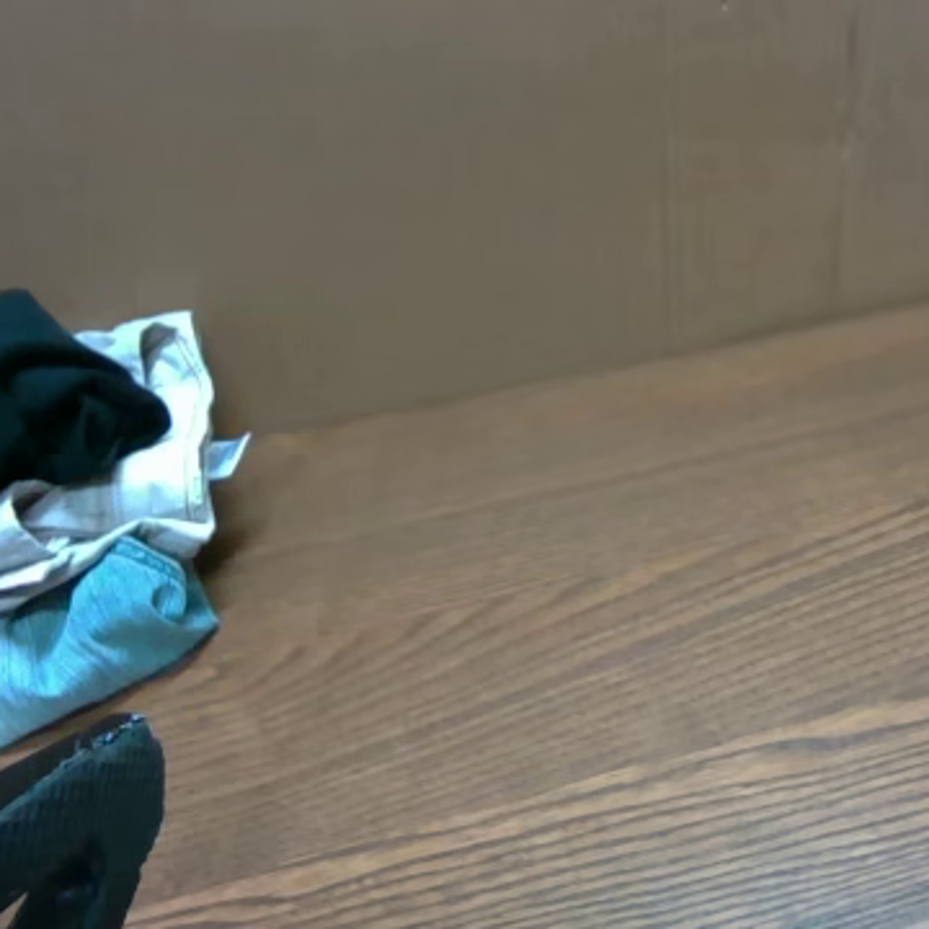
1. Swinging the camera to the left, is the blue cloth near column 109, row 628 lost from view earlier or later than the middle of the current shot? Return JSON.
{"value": "later"}
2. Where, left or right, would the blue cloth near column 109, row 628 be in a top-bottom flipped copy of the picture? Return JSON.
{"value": "left"}
